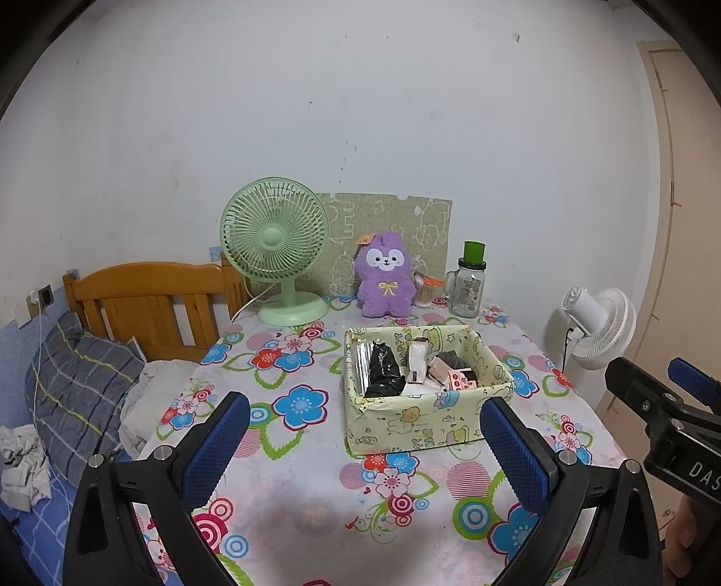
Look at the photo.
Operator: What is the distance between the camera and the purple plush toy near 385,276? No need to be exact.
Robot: Close to 641mm.
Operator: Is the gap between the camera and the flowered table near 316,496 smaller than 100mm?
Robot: No.
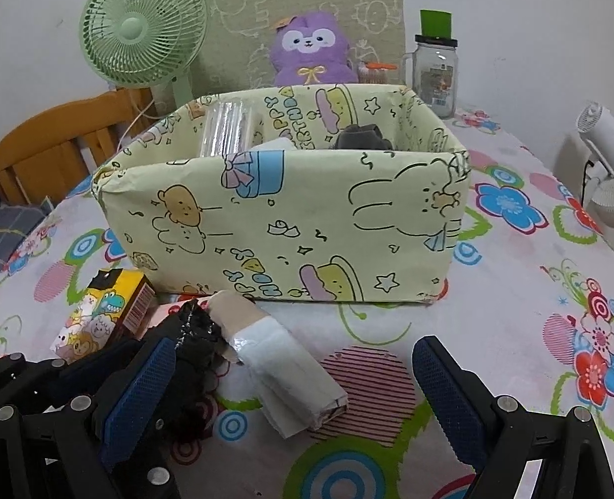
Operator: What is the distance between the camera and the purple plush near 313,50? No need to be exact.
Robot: Close to 423mm.
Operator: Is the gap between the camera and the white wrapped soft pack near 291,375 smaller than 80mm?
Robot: No.
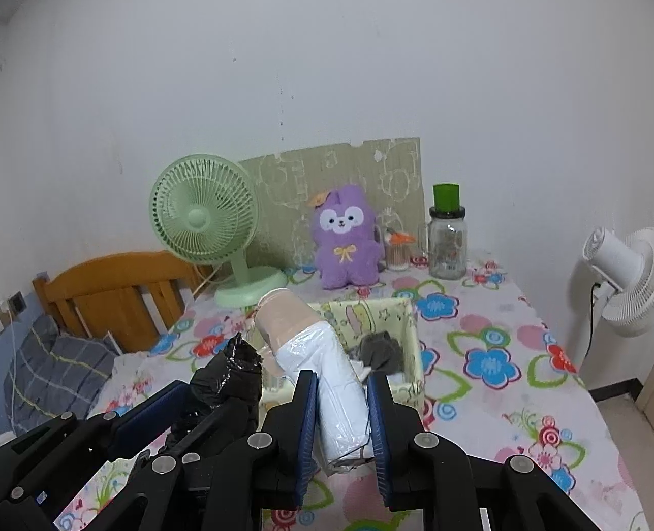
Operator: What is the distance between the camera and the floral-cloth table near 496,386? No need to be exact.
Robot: Close to 323mm.
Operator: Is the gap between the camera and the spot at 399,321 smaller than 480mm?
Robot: Yes.
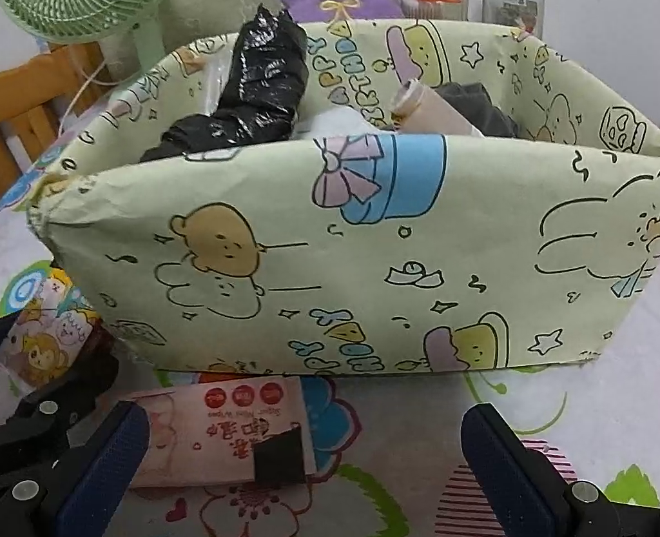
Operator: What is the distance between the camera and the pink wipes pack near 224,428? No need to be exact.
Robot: Close to 130mm.
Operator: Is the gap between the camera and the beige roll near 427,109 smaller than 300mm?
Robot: Yes.
